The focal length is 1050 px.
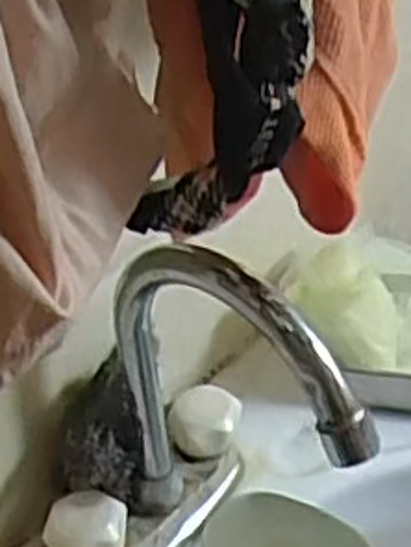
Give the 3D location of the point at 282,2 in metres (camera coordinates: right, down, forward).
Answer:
(0.021, -0.073, 0.287)

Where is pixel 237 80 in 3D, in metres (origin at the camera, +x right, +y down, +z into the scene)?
(0.009, -0.053, 0.292)

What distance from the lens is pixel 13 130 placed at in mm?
249

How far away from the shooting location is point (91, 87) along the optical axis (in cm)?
29.5

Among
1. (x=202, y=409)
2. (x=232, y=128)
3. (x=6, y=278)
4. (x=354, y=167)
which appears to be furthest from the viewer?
(x=202, y=409)

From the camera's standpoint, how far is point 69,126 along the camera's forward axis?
0.29m

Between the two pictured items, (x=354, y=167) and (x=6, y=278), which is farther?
(x=354, y=167)

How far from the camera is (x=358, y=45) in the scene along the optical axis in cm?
37.5

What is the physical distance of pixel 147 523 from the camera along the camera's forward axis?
22.98 inches

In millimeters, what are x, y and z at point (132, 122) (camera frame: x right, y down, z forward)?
(-21, -44, 312)

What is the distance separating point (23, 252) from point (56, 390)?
32.2 cm

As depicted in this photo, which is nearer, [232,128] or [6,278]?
[6,278]

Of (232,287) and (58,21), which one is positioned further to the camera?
(232,287)

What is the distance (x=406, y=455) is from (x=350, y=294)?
106mm

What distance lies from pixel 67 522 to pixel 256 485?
13.7cm

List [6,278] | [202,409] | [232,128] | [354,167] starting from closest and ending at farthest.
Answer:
1. [6,278]
2. [232,128]
3. [354,167]
4. [202,409]

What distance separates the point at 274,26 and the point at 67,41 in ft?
0.18

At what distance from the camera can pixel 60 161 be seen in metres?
0.30

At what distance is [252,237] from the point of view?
68.7 cm

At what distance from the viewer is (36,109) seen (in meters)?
0.28

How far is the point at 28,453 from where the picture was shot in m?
0.58

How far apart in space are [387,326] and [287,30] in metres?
0.41

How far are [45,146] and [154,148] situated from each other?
3.9 centimetres
